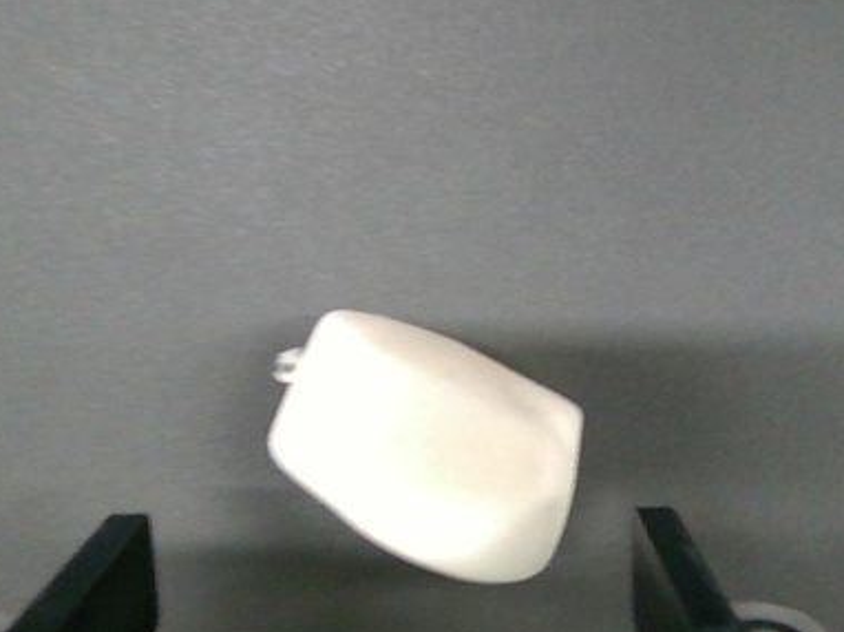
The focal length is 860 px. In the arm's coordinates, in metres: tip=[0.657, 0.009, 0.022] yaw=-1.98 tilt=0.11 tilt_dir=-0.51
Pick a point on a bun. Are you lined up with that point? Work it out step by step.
Bun: at (427, 447)
Where the gripper would land: (397, 569)
Error right in the image ≈ 0.006 m
Error up in the image ≈ 0.023 m
Image right, in the arm's axes = (cos(yaw), sin(yaw)) = (cos(-1.98), sin(-1.98)) = (-0.398, -0.917)
Image up, in the arm's axes = (-sin(yaw), cos(yaw)) = (0.917, -0.398)
Move = error right * image right + error up * image up = 0.006 * (-0.398, -0.917) + 0.023 * (0.917, -0.398) = (0.019, -0.015) m
Goal = tip + move = (0.657, 0.009) + (0.019, -0.015) = (0.676, -0.006) m
Length of the move = sqrt(0.019^2 + (-0.015)^2) = 0.024 m
Lined up (within 0.02 m)? 0.024 >= 0.02, so no
